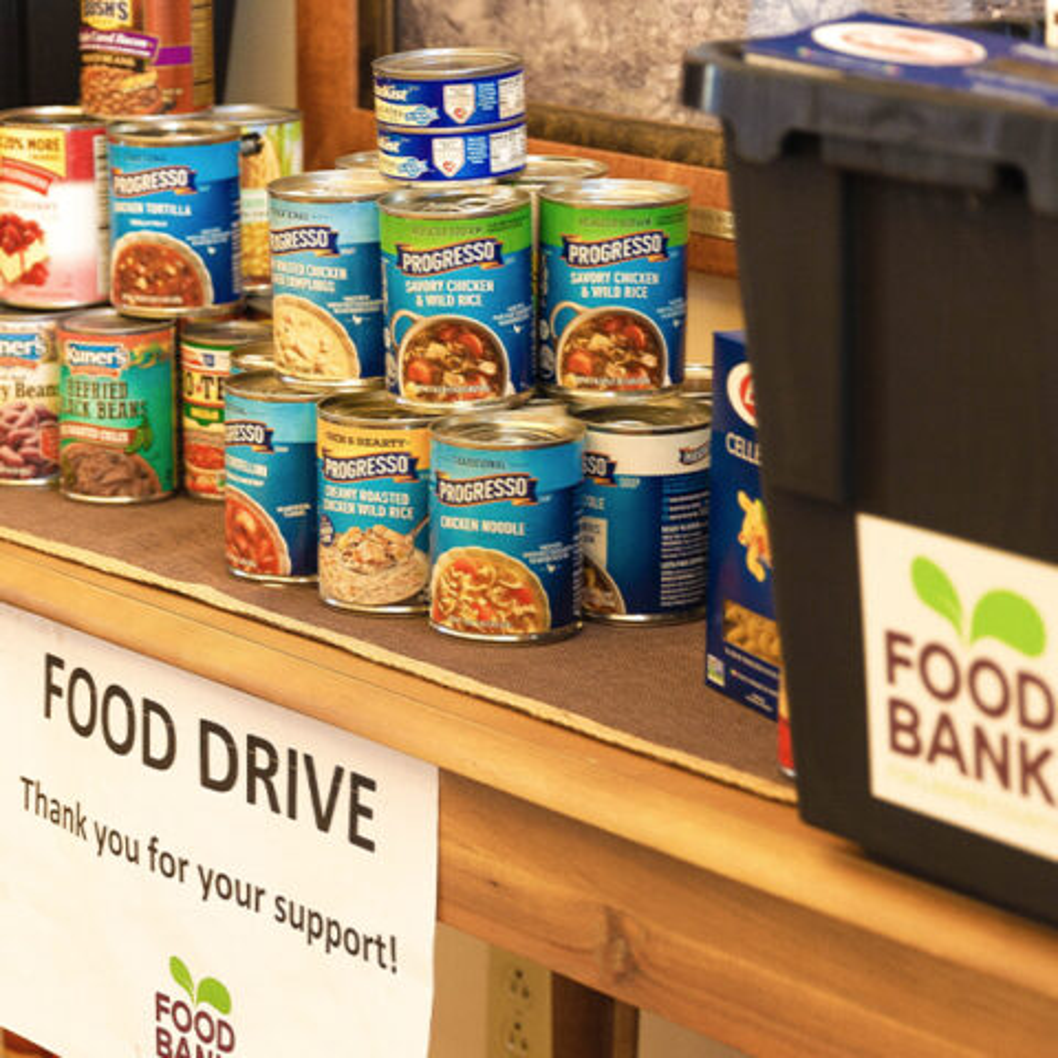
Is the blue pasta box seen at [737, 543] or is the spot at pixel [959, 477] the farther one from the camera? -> The blue pasta box seen at [737, 543], I'd say.
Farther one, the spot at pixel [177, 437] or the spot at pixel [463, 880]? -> The spot at pixel [177, 437] is farther.
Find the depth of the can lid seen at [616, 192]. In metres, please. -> Close to 1.72 m.
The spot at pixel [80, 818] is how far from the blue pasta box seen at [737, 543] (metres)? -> Roughly 0.47 m.
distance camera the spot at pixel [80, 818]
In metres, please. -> Depth: 1.80 m.
